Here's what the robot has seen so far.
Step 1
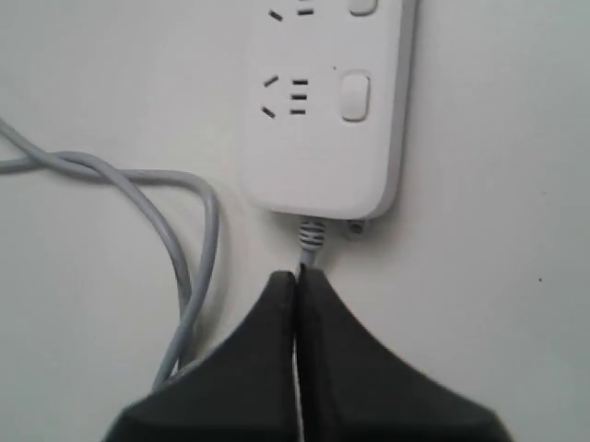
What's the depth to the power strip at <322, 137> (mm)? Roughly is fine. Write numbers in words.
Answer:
one hundred eighty-seven millimetres
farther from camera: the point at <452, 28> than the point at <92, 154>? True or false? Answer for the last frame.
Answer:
false
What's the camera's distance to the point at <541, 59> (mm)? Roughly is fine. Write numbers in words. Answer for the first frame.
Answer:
one hundred eighty-one millimetres
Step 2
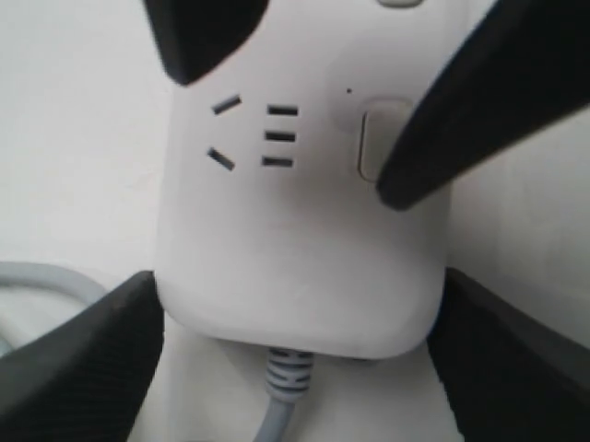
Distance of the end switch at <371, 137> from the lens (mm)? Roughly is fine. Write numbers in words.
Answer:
one hundred three millimetres
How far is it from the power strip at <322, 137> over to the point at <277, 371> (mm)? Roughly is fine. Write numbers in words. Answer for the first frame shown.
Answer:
one hundred twenty-nine millimetres
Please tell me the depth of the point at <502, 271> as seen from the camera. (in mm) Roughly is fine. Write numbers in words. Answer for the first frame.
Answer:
one hundred eighty-six millimetres
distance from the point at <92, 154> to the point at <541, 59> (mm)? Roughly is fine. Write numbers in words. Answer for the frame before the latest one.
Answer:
two hundred forty-six millimetres
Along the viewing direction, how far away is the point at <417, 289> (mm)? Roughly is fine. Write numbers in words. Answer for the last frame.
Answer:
one hundred millimetres
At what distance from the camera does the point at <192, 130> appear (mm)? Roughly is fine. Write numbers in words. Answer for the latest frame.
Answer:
one hundred nine millimetres
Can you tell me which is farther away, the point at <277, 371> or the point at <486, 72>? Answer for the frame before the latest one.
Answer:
the point at <486, 72>
